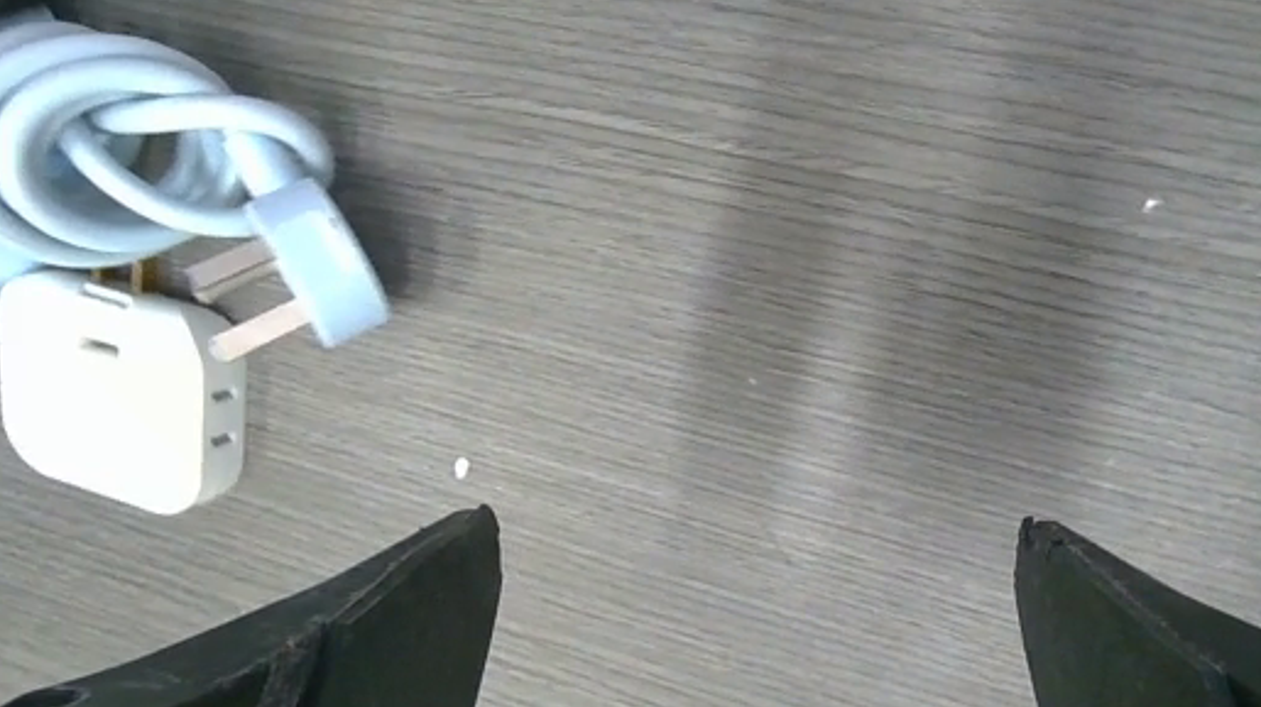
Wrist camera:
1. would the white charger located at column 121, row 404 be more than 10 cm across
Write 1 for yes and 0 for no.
0
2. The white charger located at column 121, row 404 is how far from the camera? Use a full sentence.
Looking through the camera, the white charger located at column 121, row 404 is about 24.6 cm away.
